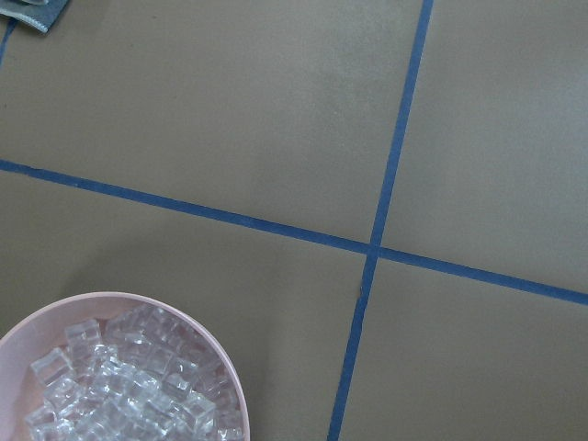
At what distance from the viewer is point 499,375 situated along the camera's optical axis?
38.1 centimetres

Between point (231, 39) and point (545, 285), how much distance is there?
14.93 inches

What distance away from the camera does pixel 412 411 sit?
0.38 m

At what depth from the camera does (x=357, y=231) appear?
398mm

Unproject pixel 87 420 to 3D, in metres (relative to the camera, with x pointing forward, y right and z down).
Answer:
(0.329, -0.161, 0.156)

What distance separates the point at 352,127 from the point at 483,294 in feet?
0.65

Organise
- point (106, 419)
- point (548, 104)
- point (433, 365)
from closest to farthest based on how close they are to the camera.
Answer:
1. point (106, 419)
2. point (433, 365)
3. point (548, 104)

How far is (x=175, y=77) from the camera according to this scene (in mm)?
419

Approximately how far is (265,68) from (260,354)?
0.27 m

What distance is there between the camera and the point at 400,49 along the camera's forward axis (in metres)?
0.42

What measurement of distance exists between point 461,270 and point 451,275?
0.01 metres

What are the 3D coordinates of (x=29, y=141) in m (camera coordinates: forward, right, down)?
(0.415, -0.260, -0.076)

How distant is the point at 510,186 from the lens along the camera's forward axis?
39.9 cm

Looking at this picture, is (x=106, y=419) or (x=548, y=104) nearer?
(x=106, y=419)

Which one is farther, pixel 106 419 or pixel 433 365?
pixel 433 365

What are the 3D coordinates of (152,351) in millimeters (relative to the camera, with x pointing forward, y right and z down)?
(338, -114, 105)

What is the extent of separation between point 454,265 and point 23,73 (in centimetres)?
46.0

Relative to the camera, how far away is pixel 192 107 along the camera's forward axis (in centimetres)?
41.5

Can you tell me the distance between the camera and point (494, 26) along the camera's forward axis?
1.372ft

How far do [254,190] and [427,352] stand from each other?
0.713 feet

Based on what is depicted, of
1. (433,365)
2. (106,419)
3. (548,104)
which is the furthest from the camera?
(548,104)

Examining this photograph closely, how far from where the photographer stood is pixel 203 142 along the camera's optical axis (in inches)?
16.17

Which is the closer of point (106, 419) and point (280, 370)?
point (106, 419)
